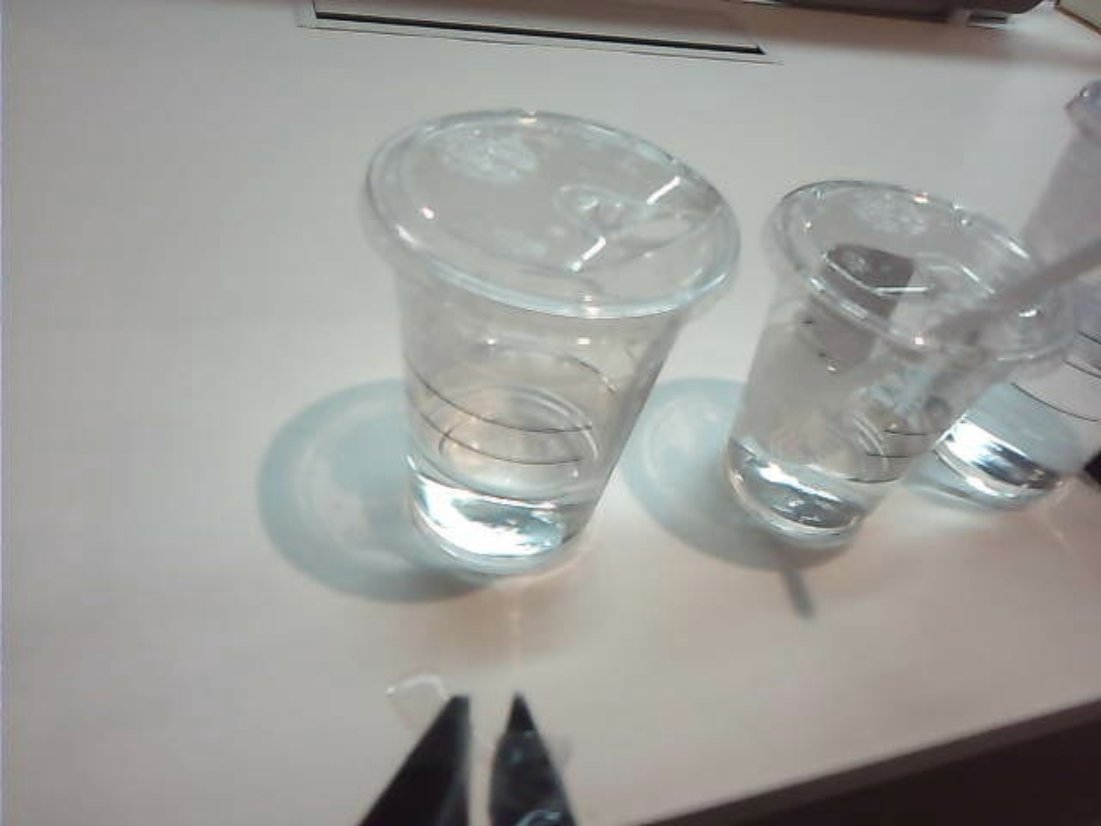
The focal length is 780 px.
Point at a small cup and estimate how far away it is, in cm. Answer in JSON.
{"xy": [553, 248], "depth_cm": 18.6}
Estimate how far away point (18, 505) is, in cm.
24.8
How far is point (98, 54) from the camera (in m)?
0.47
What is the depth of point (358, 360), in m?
0.32
